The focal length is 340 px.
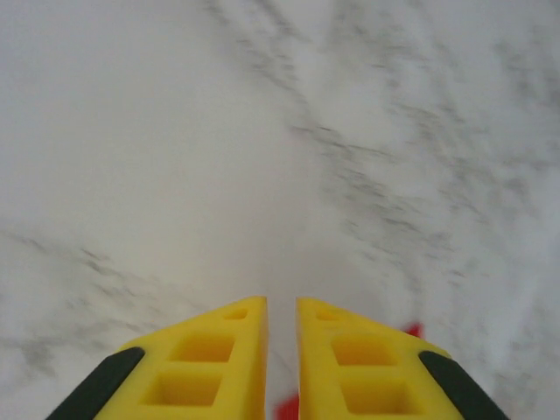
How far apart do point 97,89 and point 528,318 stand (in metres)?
0.34

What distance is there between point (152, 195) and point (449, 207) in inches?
6.51

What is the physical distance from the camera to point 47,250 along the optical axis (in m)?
0.09

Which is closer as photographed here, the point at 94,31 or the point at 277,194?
the point at 94,31

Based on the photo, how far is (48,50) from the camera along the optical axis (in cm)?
8.4

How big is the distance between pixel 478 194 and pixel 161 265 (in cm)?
19.8

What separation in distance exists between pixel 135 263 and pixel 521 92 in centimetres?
27.6

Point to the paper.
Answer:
[412, 330]

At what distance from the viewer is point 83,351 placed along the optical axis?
0.09 meters

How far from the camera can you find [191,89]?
0.11 m

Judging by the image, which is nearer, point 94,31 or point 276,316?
point 94,31

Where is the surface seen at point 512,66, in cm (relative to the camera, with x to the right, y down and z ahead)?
(15.9, -9.6, 23.1)

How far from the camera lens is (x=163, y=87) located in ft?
0.33

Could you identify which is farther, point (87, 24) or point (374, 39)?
point (374, 39)

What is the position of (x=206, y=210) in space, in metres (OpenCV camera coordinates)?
(-0.023, 0.001, 0.112)

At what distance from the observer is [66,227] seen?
89mm

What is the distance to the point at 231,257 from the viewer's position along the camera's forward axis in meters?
0.12

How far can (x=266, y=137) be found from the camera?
122 mm
